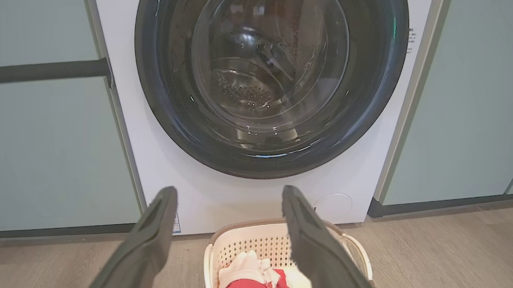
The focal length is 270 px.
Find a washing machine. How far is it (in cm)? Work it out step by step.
Pixel: (262, 61)
Edge pixels: (118, 105), (401, 105)
Apparent size = 401 - 118 = 283 px
Actual size ≈ 59.9 cm
Distance = focal length · actual size / apparent size = 270 · 59.9 / 283 = 57.1 cm
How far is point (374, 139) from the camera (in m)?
0.620
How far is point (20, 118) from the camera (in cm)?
54.0
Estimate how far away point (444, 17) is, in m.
0.493
